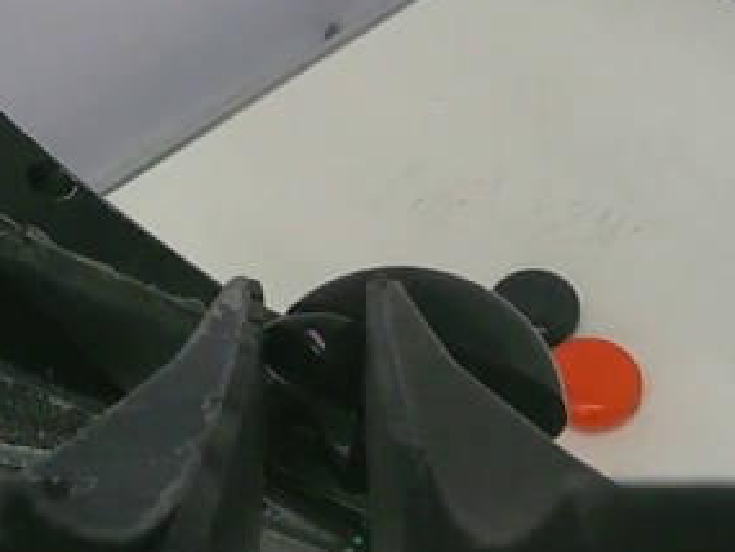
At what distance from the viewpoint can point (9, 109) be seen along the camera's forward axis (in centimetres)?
67.8

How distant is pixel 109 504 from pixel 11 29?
641mm

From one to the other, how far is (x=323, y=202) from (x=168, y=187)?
111 millimetres

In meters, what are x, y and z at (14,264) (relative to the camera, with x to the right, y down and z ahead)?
(-0.063, -0.002, 0.177)

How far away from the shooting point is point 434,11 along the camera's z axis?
754mm

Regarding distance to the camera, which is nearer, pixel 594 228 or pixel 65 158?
pixel 594 228

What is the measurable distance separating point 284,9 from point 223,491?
74.9 centimetres

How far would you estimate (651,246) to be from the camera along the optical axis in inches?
22.34

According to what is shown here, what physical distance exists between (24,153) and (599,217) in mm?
451

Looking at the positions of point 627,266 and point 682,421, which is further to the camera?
point 627,266

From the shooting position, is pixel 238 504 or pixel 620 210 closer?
pixel 238 504

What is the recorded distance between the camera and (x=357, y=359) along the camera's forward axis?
14.9 centimetres

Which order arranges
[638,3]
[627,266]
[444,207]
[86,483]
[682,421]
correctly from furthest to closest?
[638,3]
[444,207]
[627,266]
[682,421]
[86,483]

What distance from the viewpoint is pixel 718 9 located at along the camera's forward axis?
0.703 metres

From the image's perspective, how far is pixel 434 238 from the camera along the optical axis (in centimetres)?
59.8

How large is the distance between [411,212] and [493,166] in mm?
63

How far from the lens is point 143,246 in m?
0.182

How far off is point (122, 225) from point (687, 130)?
51.1 cm

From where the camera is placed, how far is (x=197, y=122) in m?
0.769

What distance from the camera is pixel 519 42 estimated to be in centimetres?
71.2

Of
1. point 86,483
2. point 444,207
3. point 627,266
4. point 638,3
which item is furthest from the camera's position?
point 638,3

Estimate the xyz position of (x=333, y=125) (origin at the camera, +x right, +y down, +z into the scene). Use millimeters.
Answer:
(-23, -104, 682)

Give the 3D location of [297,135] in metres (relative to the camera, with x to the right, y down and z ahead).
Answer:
(-0.048, -0.097, 0.681)
